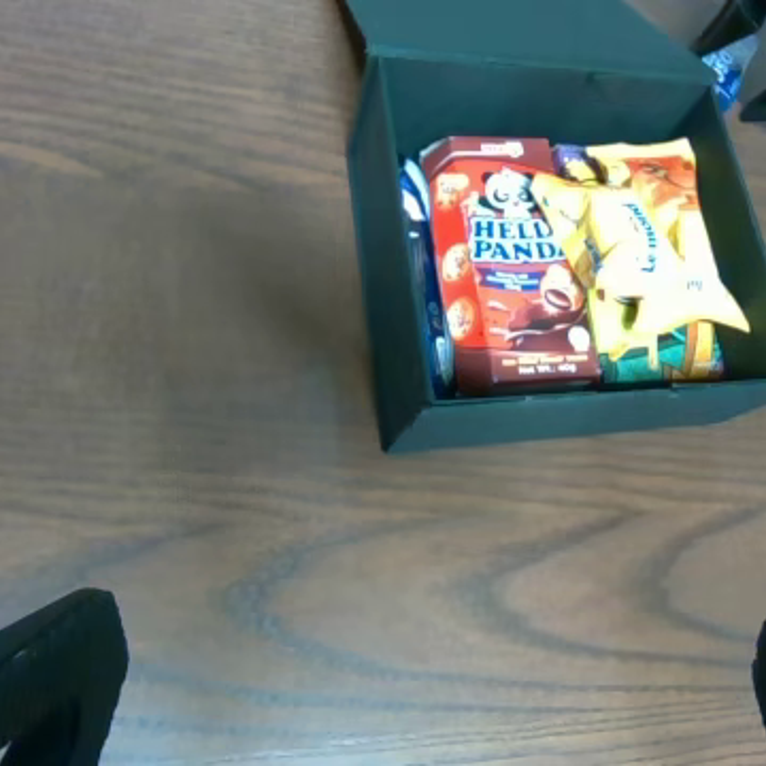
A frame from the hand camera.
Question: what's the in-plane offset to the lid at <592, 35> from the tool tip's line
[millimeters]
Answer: Aiming the tool tip at the lid without moving forward requires 91 mm right and 79 mm up.

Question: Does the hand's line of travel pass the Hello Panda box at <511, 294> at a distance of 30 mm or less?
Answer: No

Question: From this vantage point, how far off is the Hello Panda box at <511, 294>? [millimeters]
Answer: The estimated depth of the Hello Panda box at <511, 294> from the camera is 346 mm.

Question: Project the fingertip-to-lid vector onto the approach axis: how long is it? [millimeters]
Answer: The forward distance from the fingertips along the approach axis to the lid is 378 mm.

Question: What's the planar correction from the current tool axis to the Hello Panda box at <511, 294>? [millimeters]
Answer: To line the gripper up with the Hello Panda box at <511, 294> in its own frame, it should move 38 mm right and 40 mm down.

